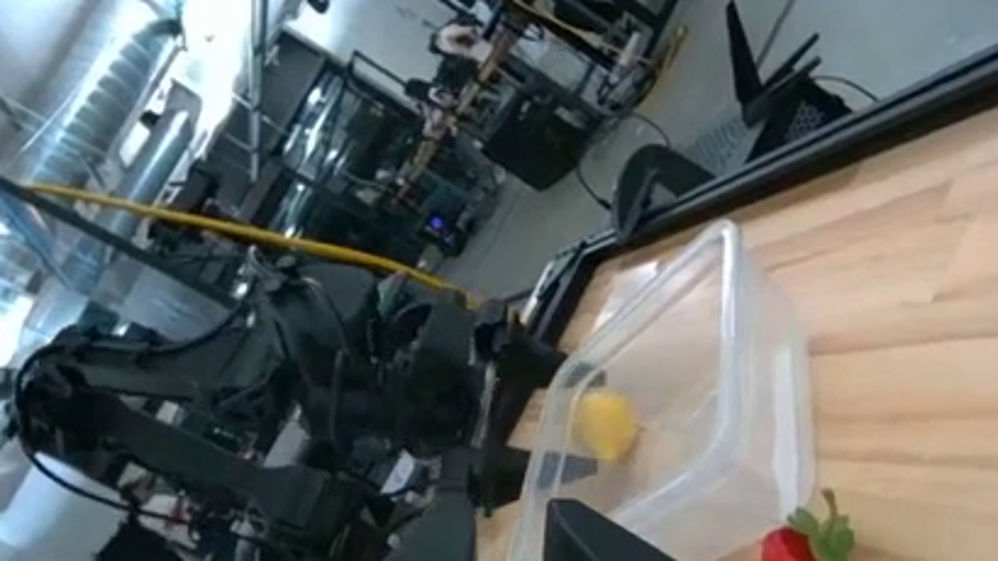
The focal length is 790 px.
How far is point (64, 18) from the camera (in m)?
3.982
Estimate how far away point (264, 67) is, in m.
4.382
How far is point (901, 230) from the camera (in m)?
0.387
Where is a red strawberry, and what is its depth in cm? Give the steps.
Position in the image: (804, 552)
Edge pixels: (762, 560), (853, 542)
Span in the image = √((853 - 762)² + (560 - 542)²) = 93 px
True span ≈ 3.4 cm
Distance = focal length · true span / span in the image = 790 · 3.4 / 93 = 28.9 cm
